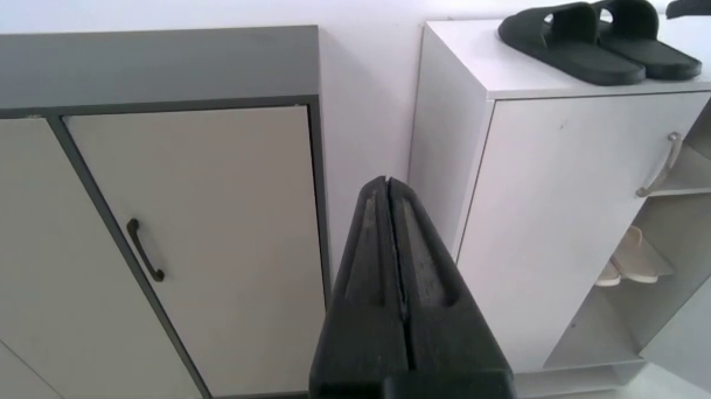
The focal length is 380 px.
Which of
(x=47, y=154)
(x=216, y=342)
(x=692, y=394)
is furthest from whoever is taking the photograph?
(x=692, y=394)

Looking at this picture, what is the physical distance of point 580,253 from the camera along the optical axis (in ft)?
1.821

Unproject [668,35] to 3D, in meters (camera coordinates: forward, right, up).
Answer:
(0.488, 0.402, 0.211)

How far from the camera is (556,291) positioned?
2.005ft

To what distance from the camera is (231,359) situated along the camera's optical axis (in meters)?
0.634

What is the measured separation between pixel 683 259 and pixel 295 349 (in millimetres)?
730

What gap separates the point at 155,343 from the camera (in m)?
0.588

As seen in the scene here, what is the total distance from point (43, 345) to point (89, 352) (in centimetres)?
6.1

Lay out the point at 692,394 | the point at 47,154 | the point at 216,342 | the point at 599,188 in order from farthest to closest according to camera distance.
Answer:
the point at 692,394, the point at 216,342, the point at 599,188, the point at 47,154

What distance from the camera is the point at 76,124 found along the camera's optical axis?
36.1cm

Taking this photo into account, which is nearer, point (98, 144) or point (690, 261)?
point (98, 144)

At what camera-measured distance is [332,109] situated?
25.43 inches

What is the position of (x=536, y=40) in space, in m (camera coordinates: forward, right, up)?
(0.419, 0.199, 0.175)

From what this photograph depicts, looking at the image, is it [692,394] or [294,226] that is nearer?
[294,226]

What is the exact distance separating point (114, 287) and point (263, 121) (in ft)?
1.067

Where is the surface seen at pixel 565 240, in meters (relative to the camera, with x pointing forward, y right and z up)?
(0.530, 0.295, -0.058)

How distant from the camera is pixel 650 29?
0.420 meters

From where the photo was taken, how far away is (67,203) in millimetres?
413

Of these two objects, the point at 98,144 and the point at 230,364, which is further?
the point at 230,364

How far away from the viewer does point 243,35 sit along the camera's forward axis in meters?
0.520

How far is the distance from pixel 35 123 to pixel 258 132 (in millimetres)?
205

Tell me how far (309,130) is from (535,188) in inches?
10.93

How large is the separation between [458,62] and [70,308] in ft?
1.979
